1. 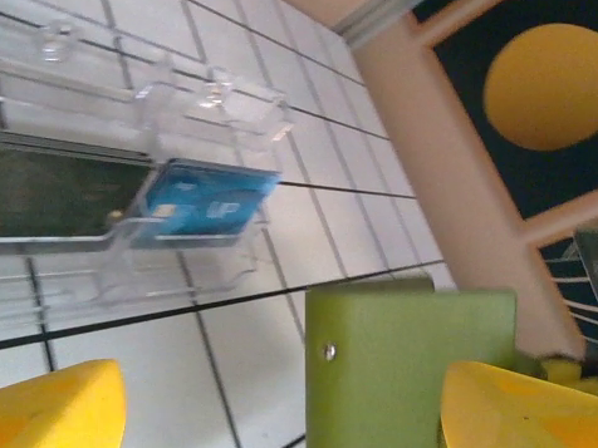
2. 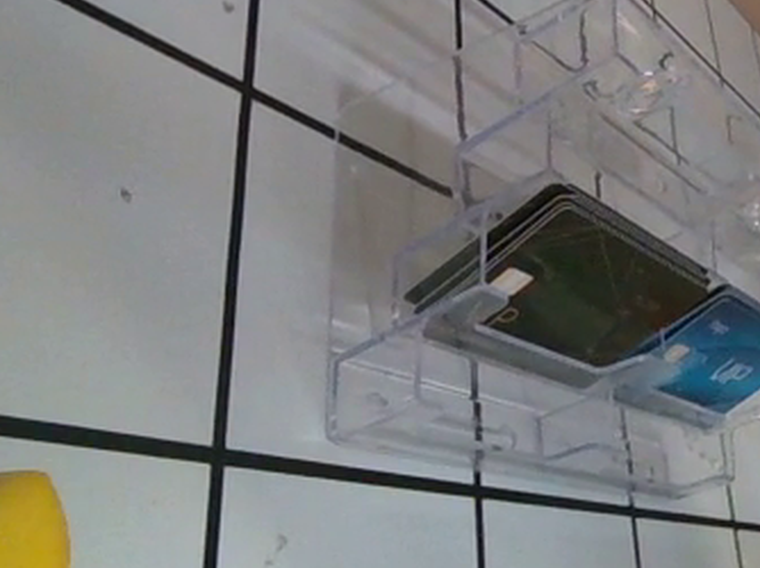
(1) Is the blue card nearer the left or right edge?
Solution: Right
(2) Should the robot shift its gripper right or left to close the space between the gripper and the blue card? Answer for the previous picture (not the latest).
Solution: Left
